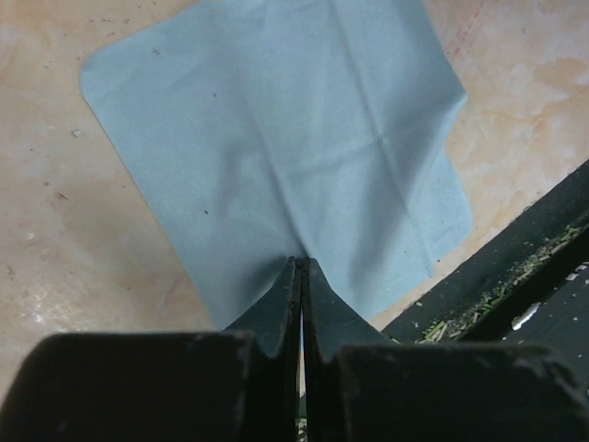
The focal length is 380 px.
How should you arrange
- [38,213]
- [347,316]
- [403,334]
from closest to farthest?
1. [347,316]
2. [38,213]
3. [403,334]

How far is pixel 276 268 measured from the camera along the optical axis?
15.1 centimetres

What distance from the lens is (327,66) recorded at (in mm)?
148

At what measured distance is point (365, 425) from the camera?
29 millimetres

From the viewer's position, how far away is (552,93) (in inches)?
6.74

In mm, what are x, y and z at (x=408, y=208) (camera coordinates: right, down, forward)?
(48, -5, 160)

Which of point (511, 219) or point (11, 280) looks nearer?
point (11, 280)

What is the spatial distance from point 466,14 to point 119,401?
7.29 inches

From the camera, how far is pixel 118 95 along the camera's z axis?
13.3 cm

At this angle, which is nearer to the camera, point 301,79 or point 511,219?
point 301,79

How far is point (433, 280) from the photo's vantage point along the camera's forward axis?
166 mm

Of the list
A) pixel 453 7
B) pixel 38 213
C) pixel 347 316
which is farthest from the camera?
pixel 453 7

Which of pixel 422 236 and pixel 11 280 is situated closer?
pixel 11 280

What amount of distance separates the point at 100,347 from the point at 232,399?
1.3 centimetres

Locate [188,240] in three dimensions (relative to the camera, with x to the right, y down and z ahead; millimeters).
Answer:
(-40, 7, 143)

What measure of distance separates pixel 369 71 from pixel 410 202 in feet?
0.18

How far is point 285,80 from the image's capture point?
0.474 feet

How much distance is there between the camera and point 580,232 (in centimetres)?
19.5

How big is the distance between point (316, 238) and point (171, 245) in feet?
0.18

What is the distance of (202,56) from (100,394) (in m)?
0.13

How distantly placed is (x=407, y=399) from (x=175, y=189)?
0.409ft

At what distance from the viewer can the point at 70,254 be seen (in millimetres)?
135

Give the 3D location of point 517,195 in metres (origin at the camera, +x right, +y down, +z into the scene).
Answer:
(0.103, -0.012, 0.173)
